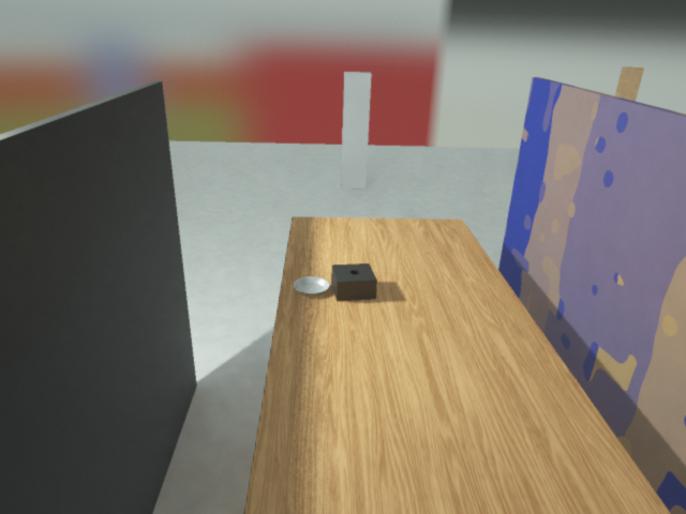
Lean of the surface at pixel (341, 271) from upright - 89°
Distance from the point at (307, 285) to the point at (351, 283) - 121 mm
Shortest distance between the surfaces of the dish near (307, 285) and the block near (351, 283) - 9 mm
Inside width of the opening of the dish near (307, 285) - 77 mm
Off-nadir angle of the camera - 65°
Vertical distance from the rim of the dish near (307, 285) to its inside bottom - 12 mm
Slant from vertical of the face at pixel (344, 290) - 0°
